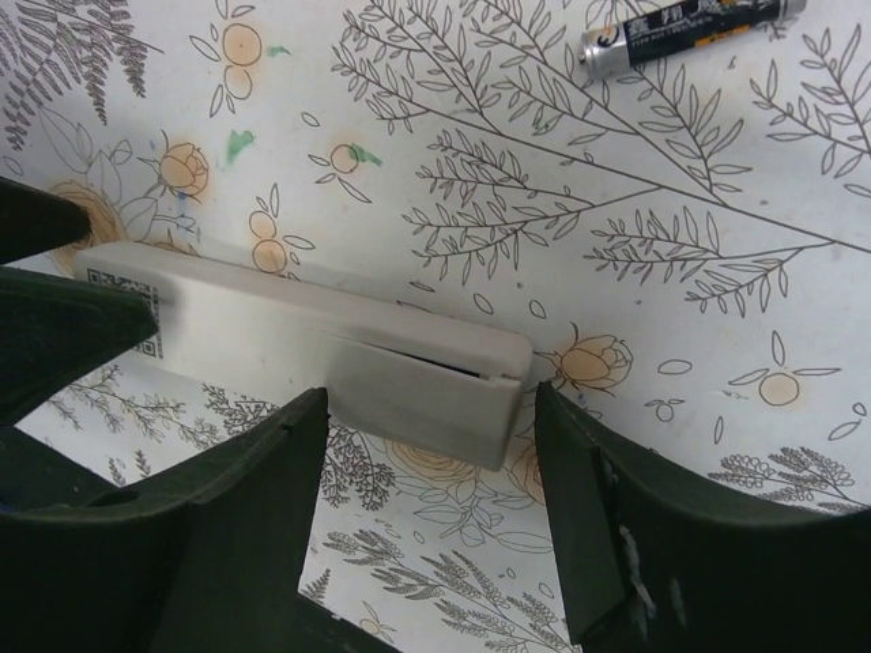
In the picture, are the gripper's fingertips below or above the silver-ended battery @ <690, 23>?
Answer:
below
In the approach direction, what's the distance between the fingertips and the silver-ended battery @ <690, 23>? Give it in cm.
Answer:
3.7 cm
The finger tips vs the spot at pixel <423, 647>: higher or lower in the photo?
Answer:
higher
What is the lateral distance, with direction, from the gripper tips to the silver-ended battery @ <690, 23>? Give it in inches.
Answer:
right: 2.1 in
